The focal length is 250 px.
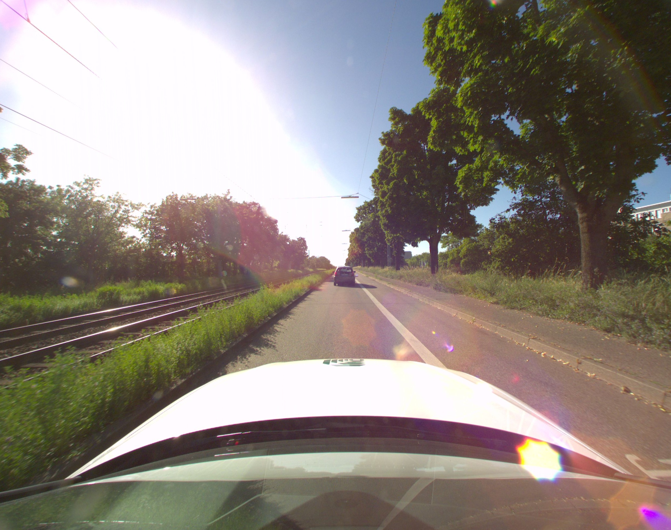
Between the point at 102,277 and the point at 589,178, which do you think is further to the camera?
the point at 102,277

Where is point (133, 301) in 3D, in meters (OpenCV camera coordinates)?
(-9.65, 1.76, 11.75)

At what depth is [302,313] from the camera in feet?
26.6

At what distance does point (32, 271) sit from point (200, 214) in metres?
18.7

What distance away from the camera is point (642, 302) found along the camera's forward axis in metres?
5.07

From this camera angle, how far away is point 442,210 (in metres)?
16.4

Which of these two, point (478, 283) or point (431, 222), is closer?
point (478, 283)

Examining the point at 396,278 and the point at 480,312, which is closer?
the point at 480,312

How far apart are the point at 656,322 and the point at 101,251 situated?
35.8 m

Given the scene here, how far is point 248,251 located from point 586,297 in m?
46.1

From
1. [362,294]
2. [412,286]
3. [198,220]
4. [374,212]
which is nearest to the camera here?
[362,294]

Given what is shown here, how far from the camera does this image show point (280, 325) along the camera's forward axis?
21.4ft

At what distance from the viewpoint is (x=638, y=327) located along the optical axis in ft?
14.5

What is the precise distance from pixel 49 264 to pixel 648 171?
119 ft

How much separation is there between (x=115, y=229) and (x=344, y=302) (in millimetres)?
27496

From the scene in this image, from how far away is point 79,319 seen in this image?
8.41 metres

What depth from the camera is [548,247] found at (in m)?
15.0

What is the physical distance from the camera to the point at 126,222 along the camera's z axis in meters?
24.1

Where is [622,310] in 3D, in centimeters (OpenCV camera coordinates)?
(553, 91, 492)

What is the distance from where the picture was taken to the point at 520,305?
7.45 metres

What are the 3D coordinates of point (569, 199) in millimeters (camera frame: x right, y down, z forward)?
(6358, -1745, 6955)

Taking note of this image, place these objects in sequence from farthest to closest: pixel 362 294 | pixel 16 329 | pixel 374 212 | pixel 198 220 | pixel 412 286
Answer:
pixel 374 212, pixel 198 220, pixel 412 286, pixel 362 294, pixel 16 329

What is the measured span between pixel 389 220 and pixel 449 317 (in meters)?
11.2
